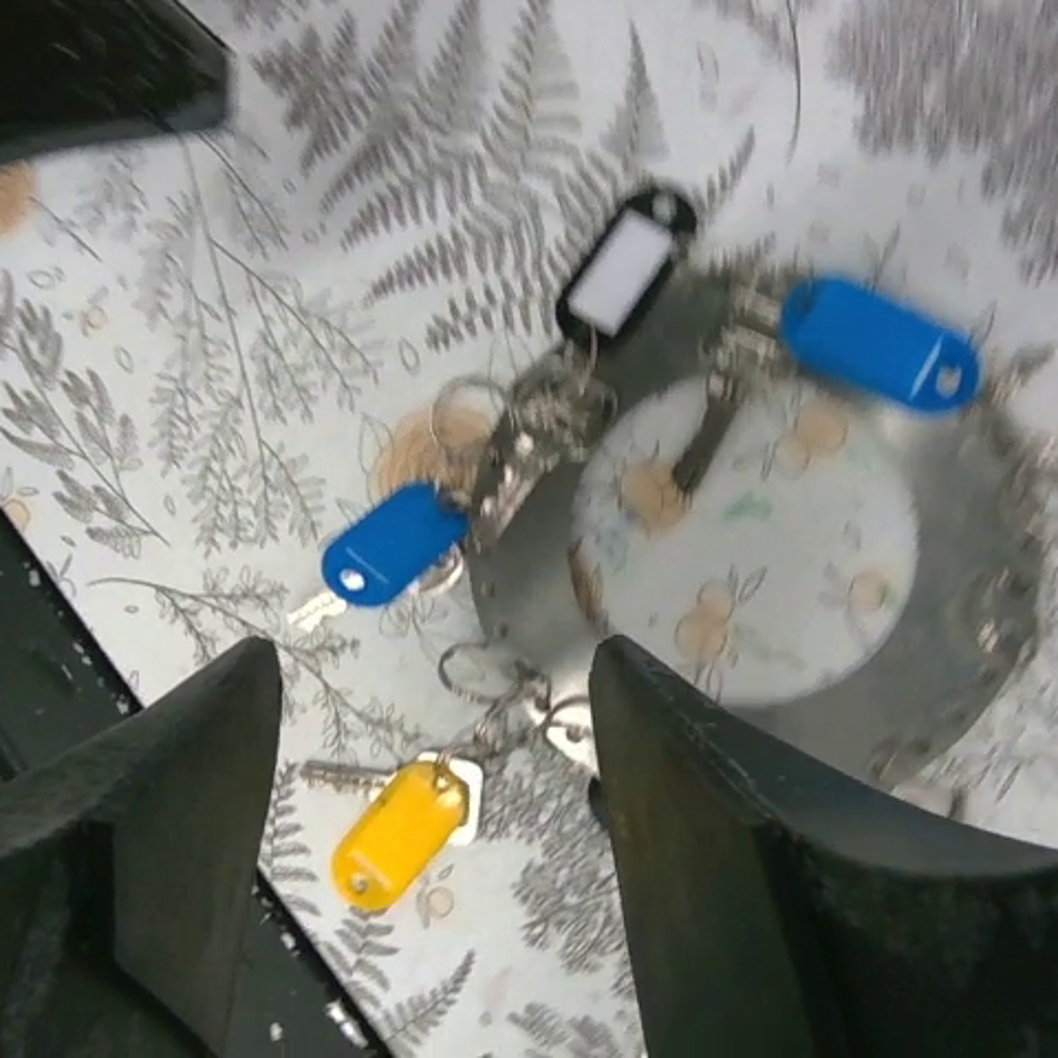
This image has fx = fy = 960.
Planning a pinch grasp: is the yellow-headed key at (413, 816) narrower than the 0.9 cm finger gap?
no
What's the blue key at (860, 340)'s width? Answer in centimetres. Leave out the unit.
2.2
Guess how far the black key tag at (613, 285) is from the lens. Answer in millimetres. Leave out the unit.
249
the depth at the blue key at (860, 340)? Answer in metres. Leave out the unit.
0.230
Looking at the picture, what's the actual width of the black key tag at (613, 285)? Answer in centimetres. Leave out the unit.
2.1
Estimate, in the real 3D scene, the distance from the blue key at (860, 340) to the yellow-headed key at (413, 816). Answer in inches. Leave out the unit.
6.6
